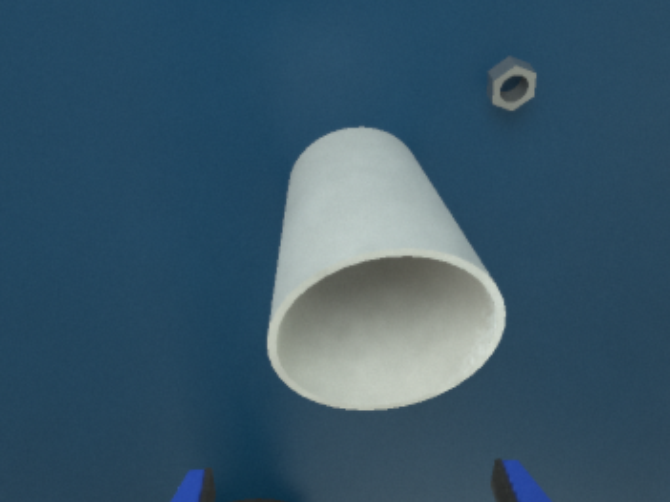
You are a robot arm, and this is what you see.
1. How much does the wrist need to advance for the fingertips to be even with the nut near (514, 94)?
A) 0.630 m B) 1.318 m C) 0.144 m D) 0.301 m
C
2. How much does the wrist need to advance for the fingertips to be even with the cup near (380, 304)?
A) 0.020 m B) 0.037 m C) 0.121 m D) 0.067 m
C
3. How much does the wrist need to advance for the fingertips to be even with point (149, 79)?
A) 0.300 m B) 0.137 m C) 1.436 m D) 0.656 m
B
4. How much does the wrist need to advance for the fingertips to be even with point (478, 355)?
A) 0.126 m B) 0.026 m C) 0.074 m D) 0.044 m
C
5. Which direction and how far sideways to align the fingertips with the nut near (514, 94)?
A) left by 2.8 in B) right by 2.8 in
B
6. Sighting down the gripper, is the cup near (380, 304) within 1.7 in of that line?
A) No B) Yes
B
